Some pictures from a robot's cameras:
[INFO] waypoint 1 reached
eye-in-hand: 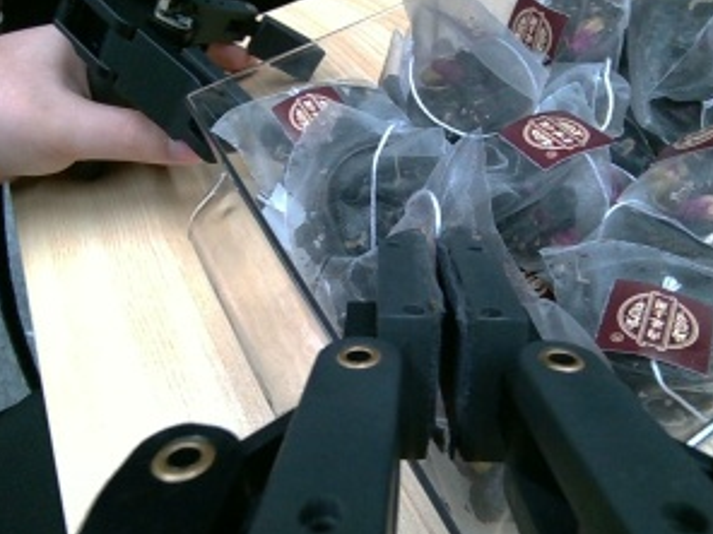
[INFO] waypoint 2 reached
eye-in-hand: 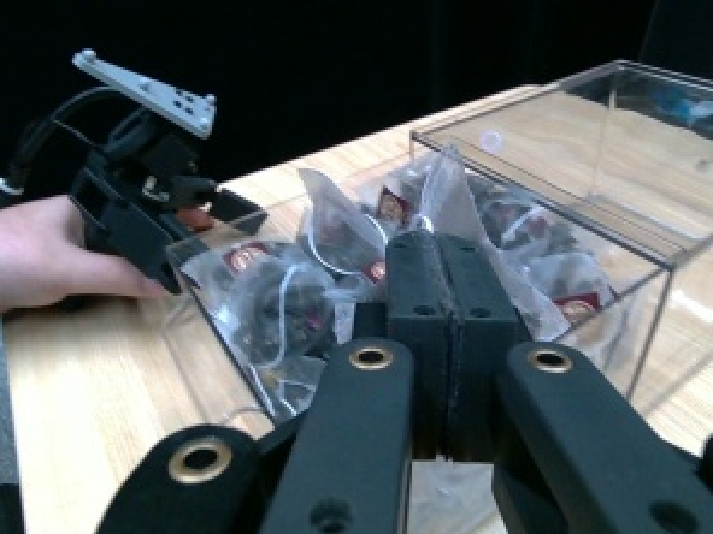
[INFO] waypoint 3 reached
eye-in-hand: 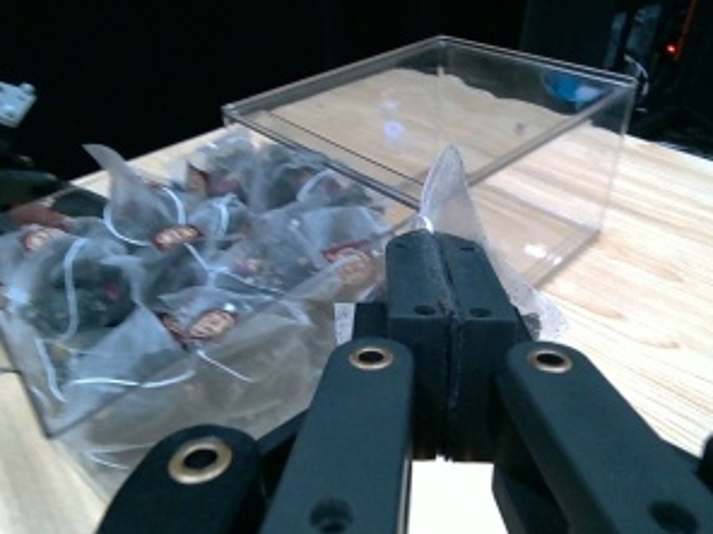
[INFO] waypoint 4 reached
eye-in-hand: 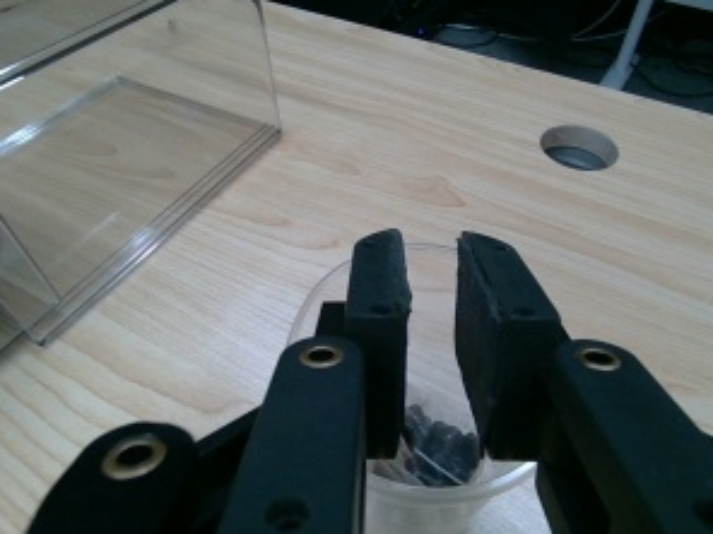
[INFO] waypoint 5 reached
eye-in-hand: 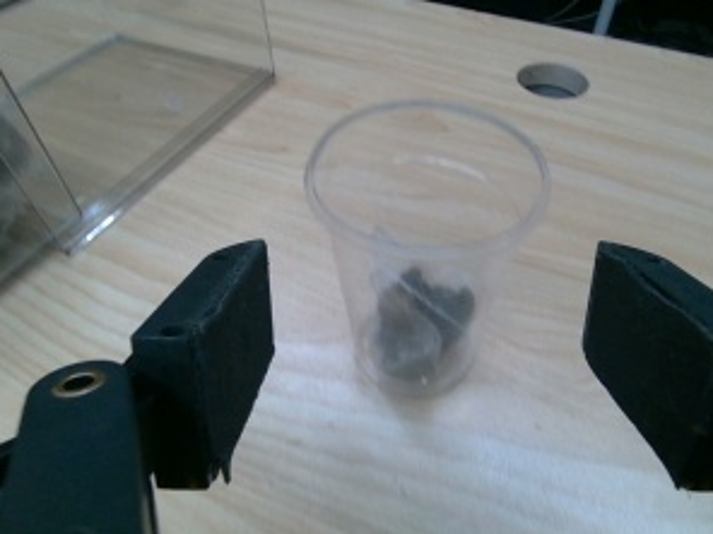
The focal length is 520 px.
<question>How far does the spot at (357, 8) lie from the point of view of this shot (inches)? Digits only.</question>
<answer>18</answer>
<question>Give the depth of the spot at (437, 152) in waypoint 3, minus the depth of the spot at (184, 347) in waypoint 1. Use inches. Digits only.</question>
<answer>9</answer>
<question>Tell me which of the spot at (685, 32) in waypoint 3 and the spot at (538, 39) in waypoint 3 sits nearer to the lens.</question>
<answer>spot at (538, 39) in waypoint 3</answer>
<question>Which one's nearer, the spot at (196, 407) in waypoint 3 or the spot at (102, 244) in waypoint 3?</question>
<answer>spot at (196, 407) in waypoint 3</answer>
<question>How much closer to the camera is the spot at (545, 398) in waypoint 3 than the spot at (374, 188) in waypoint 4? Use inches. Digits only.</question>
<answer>10</answer>
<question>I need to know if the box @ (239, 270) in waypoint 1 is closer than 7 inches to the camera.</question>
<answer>No</answer>
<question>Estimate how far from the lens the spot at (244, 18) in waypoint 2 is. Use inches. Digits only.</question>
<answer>42</answer>
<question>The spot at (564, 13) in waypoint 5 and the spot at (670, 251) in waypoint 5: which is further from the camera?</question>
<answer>spot at (564, 13) in waypoint 5</answer>
